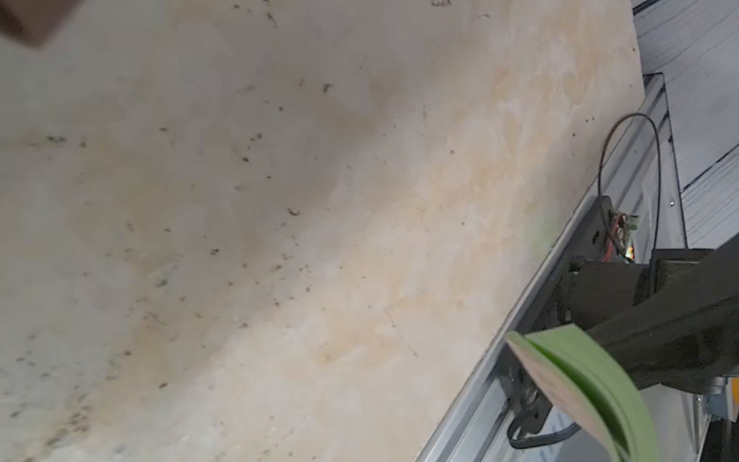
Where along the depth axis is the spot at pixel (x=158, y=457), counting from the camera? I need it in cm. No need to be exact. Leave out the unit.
20
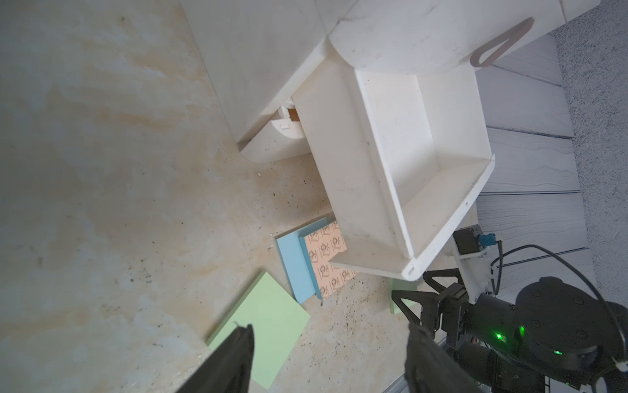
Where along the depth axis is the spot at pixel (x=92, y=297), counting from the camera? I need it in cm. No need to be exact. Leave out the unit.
15
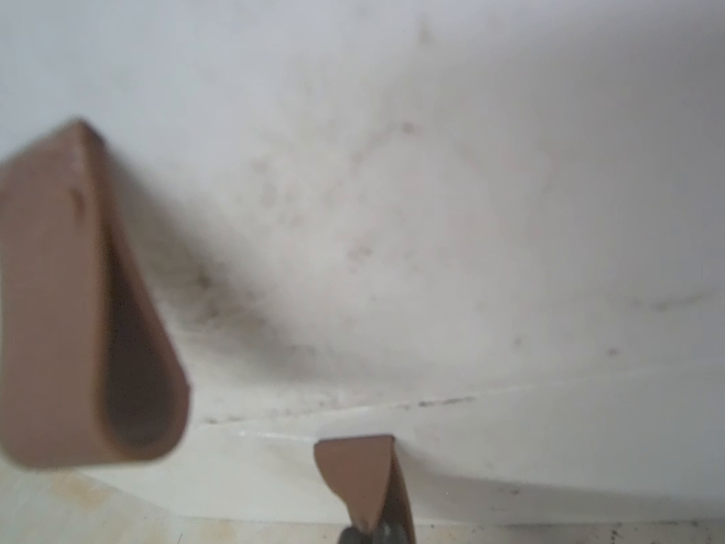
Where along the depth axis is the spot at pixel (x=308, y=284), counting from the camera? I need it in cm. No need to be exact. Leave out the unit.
6
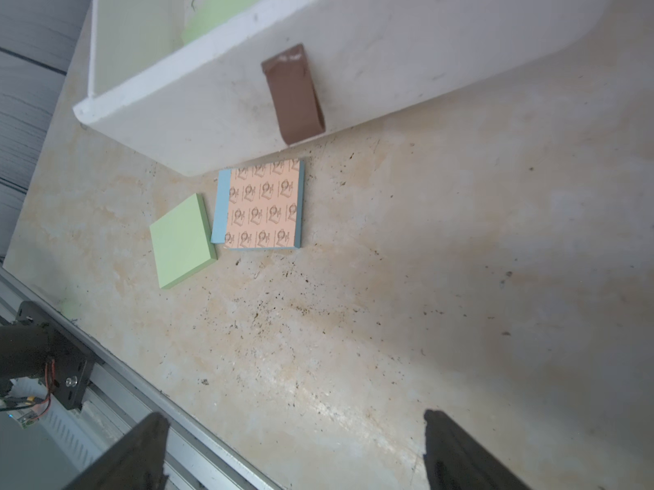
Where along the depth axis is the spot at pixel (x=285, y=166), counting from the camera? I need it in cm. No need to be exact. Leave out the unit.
25
